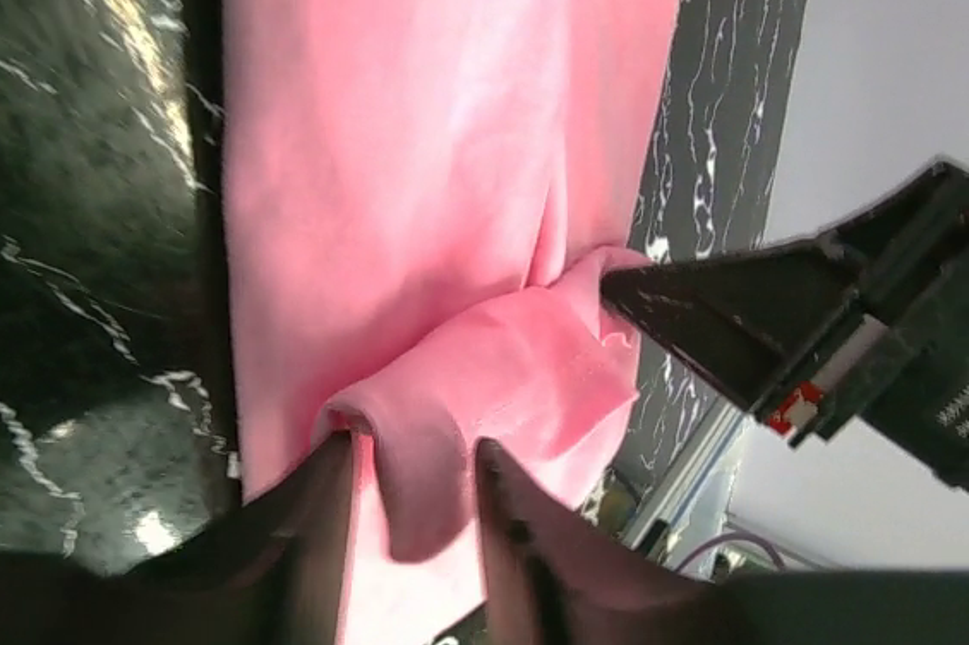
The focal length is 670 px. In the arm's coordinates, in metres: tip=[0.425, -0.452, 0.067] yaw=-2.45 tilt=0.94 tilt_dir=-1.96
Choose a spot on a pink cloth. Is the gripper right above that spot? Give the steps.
Pink cloth: at (441, 103)
Where the gripper would land: (409, 443)
Gap right in the image ≈ 0.042 m
Gap up in the image ≈ 0.066 m
Image right, in the arm's axes = (cos(yaw), sin(yaw)) = (cos(-2.45), sin(-2.45)) = (-0.770, -0.638)
Image up, in the arm's axes = (-sin(yaw), cos(yaw)) = (0.638, -0.770)
Move = gap right × image right + gap up × image up = 0.042 × (-0.770, -0.638) + 0.066 × (0.638, -0.770) = (0.010, -0.078) m
Goal = tip + move = (0.425, -0.452) + (0.010, -0.078) = (0.435, -0.530) m
Length of the move = √(0.010² + (-0.078)²) = 0.079 m
Lined up (within 0.02 m)? 0.079 ≥ 0.02, so no
